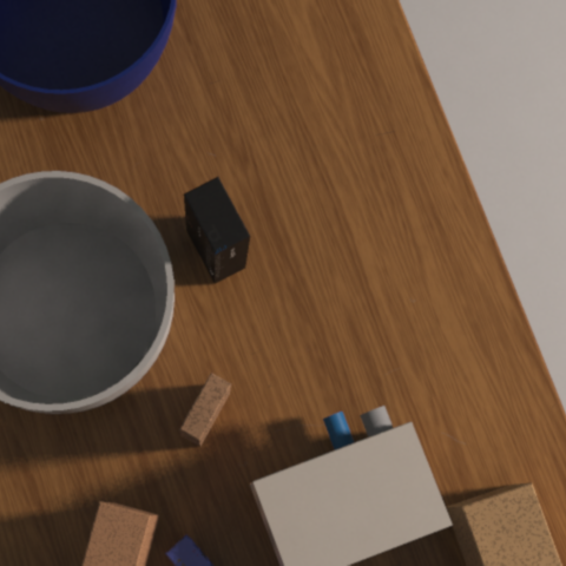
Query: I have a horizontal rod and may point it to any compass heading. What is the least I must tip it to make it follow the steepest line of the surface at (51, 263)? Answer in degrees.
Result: 0
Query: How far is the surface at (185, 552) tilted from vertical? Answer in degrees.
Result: 90
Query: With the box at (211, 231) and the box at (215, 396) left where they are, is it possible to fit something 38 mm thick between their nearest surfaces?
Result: yes
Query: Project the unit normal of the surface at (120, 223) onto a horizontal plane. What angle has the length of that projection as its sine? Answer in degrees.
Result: 80
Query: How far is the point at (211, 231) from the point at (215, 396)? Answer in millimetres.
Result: 95
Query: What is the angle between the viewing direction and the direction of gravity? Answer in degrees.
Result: 10
